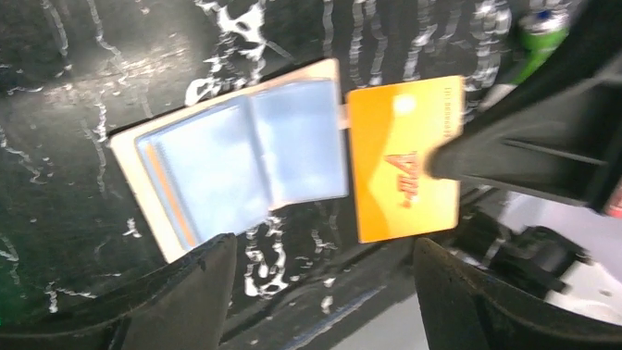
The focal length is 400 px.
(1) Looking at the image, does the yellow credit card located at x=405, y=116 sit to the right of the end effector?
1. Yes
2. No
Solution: 1
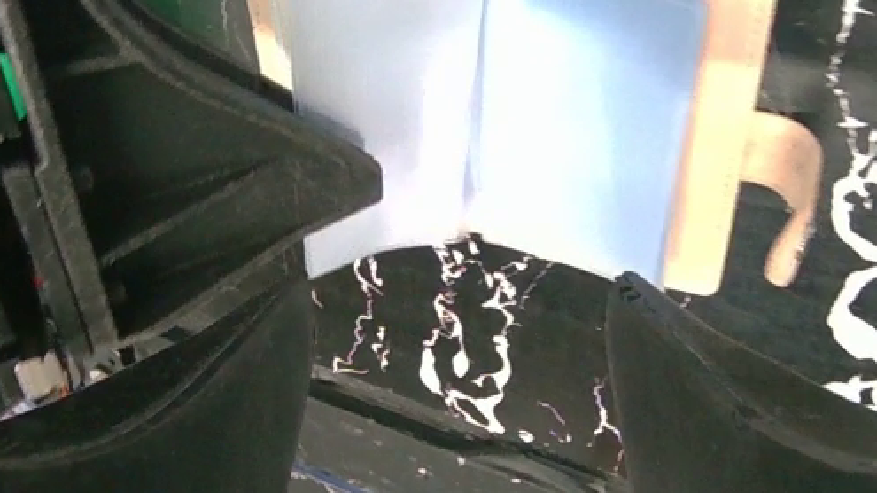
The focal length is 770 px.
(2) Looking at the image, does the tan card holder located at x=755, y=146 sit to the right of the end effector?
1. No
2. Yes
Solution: 2
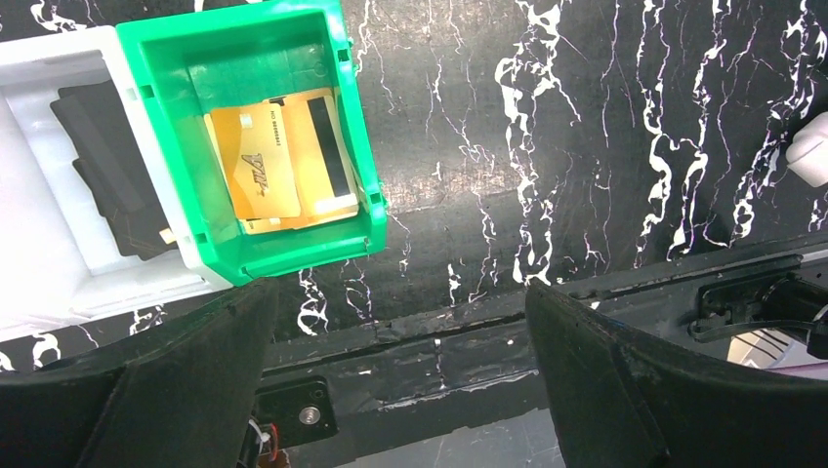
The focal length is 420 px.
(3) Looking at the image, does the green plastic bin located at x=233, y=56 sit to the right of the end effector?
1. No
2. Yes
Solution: 1
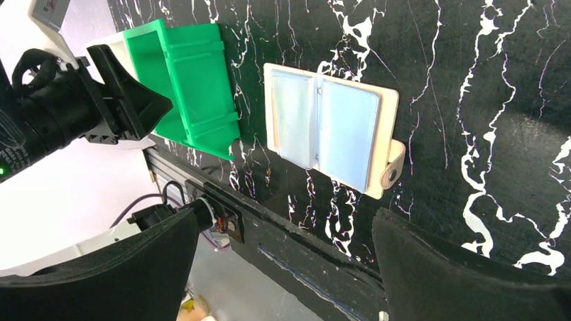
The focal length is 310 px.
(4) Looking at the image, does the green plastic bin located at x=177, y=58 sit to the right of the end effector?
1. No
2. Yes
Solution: 1
